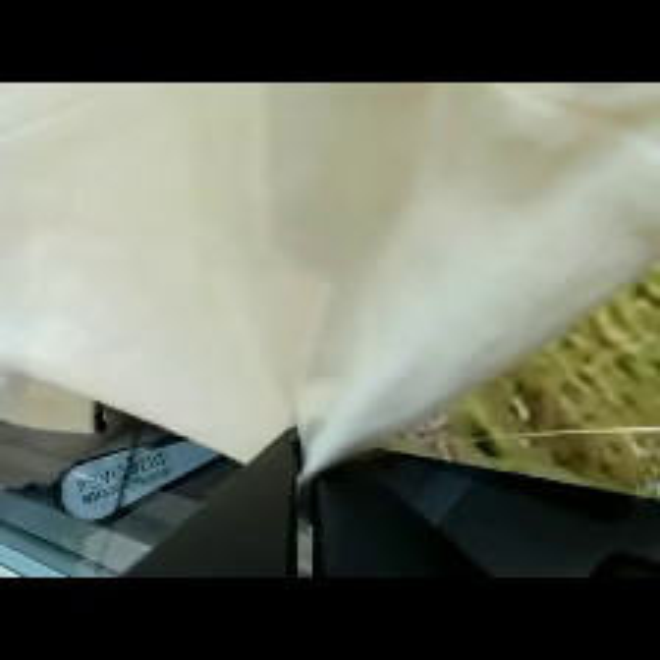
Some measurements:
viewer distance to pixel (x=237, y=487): 13.0 centimeters
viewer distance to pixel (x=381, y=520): 11.6 centimeters
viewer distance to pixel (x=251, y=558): 10.4 centimeters
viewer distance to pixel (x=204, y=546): 10.6 centimeters
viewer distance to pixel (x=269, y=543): 11.2 centimeters
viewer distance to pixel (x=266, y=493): 12.5 centimeters
